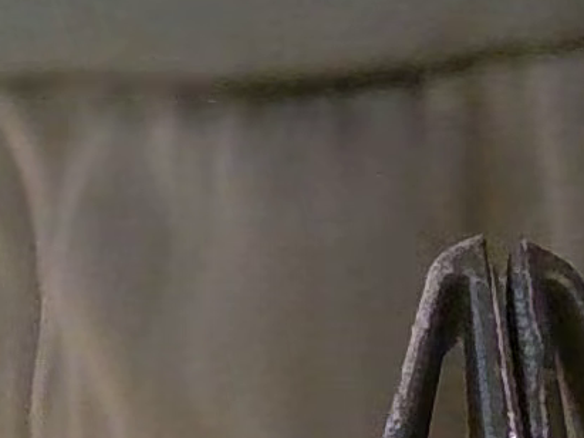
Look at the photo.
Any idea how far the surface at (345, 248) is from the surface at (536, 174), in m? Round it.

0.04 metres

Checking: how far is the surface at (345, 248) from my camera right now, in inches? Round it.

7 inches

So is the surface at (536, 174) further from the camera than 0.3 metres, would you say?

no

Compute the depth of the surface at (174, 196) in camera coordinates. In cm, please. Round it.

23 centimetres

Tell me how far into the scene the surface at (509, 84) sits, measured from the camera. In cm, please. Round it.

16 centimetres

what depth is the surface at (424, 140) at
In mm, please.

174 millimetres

